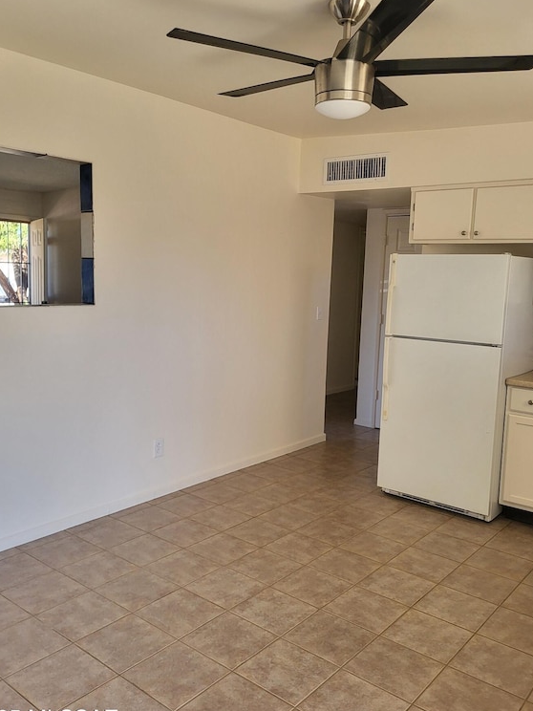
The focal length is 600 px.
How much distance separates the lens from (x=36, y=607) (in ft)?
8.37

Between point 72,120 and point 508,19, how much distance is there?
211cm

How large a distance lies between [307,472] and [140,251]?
6.69 feet

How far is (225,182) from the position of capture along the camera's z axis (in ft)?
13.2

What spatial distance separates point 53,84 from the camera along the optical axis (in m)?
2.99

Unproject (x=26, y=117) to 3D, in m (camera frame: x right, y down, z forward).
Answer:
(-1.19, -1.18, 2.92)

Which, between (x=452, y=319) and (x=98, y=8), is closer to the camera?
(x=98, y=8)

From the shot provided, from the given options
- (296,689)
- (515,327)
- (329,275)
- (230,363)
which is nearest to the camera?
(296,689)

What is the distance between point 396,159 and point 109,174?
1995 millimetres

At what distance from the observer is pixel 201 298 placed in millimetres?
3962

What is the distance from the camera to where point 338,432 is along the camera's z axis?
566cm

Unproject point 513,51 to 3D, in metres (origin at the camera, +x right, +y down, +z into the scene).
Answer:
(1.07, -1.32, 2.60)

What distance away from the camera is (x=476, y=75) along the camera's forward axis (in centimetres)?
283

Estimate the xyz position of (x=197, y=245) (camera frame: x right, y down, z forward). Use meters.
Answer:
(-0.45, -0.72, 3.89)

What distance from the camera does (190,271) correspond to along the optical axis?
12.7ft

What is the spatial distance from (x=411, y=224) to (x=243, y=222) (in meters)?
1.17

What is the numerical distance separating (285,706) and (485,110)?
3191mm

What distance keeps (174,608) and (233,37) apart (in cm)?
246

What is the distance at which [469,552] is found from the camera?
3.23 meters

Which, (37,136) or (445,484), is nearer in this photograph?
(37,136)

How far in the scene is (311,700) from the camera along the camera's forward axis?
2.05m

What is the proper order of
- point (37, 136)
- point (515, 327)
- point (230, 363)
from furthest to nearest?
point (230, 363) > point (515, 327) > point (37, 136)

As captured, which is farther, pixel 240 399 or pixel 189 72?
pixel 240 399
